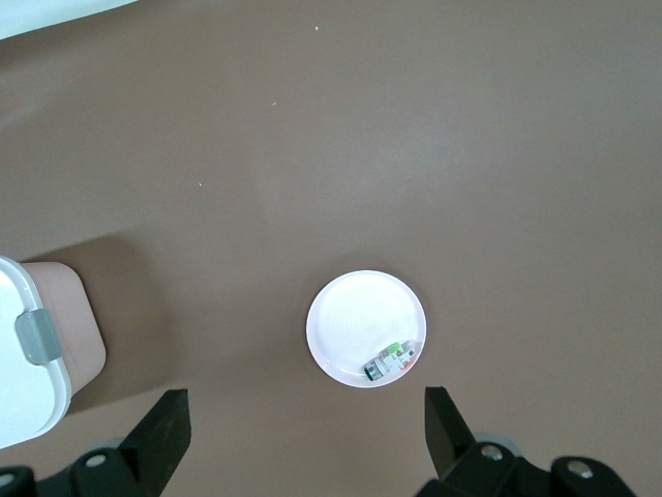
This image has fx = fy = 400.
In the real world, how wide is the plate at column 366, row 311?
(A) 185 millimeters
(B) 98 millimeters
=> A
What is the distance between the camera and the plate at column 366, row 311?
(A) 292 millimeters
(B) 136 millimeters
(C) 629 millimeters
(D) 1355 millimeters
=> C
